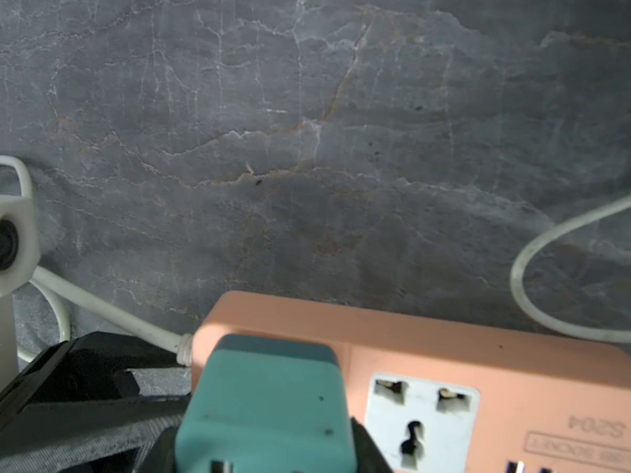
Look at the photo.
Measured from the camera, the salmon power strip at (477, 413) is 4.5 inches away.
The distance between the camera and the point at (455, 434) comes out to 4.5 inches.
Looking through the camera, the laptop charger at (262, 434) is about 2.9 inches away.
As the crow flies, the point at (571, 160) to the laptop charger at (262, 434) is 5.6 inches.
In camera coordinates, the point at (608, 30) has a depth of 5.5 inches.
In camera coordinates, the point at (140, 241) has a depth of 8.4 inches.
